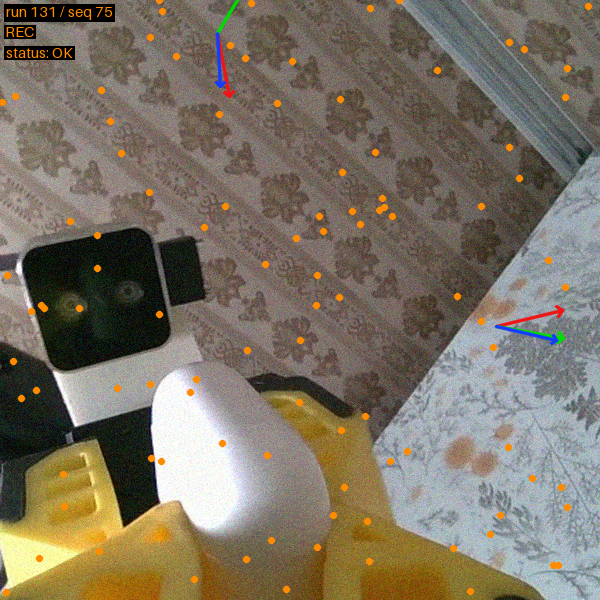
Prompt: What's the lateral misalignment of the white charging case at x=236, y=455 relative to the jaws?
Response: 0.4 centimetres to the left, more or less.

